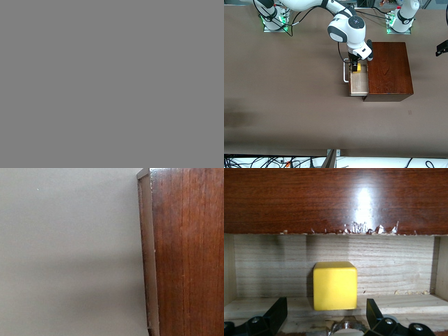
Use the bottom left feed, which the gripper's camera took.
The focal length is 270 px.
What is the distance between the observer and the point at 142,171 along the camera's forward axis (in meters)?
0.435

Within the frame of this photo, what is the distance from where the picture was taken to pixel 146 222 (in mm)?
441

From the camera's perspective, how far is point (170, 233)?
352 millimetres

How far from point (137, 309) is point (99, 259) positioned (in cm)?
14.2

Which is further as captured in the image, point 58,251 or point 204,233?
point 58,251

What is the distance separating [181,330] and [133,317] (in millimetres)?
230

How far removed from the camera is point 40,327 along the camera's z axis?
60.8cm

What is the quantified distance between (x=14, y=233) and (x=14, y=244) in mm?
22

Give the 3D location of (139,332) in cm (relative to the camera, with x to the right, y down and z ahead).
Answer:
(6.2, 18.1, 61.1)

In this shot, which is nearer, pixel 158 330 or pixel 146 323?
pixel 158 330

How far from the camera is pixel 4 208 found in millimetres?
552

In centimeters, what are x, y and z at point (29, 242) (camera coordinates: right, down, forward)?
(-17.2, -2.0, 56.7)

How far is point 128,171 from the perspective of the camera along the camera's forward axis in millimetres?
537

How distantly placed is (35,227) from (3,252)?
8.7 centimetres

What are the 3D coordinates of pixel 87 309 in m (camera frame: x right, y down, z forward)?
(-0.054, 0.126, 0.599)

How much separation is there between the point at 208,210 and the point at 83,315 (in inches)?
14.67

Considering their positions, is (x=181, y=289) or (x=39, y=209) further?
(x=39, y=209)

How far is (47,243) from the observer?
0.567 meters

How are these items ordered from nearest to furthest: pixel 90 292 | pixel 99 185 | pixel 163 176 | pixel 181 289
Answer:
pixel 163 176 < pixel 181 289 < pixel 99 185 < pixel 90 292

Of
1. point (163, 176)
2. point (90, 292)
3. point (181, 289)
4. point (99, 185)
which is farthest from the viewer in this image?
point (90, 292)

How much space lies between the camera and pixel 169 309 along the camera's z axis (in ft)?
1.229

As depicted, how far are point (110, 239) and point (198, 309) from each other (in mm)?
252

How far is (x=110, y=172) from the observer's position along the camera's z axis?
0.537m
